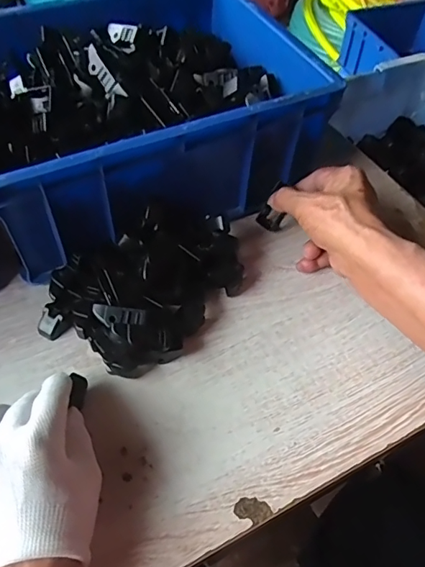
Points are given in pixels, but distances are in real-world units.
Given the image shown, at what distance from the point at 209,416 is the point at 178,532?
3.66 inches

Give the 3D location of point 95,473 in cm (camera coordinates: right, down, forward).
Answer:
(-8.4, 13.6, 32.4)

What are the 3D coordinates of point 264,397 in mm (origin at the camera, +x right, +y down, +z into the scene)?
(44, 98, 395)

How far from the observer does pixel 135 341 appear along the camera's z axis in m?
0.38

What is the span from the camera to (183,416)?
0.38 m

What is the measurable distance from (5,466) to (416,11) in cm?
144.5

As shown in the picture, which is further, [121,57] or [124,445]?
[121,57]

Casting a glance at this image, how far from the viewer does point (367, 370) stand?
417 mm

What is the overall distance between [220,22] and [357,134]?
1.271 feet

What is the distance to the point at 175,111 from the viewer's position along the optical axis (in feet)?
1.50

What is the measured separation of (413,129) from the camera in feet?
3.10

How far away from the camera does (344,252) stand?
15.97 inches

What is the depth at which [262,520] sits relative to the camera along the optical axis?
334 mm

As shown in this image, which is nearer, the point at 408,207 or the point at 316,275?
the point at 316,275

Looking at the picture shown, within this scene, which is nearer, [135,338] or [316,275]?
[135,338]

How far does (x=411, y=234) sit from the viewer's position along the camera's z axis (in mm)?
527

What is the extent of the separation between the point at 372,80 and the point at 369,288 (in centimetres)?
58.6

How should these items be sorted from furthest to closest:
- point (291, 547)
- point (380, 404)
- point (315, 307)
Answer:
point (291, 547)
point (315, 307)
point (380, 404)

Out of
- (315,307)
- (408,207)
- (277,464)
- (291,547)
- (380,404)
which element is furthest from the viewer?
(291,547)

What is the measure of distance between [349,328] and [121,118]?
0.939 ft

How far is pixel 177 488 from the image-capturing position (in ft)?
1.13

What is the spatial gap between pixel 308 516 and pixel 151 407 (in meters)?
0.82

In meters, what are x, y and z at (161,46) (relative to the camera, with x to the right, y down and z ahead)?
(-0.052, -0.238, 0.510)
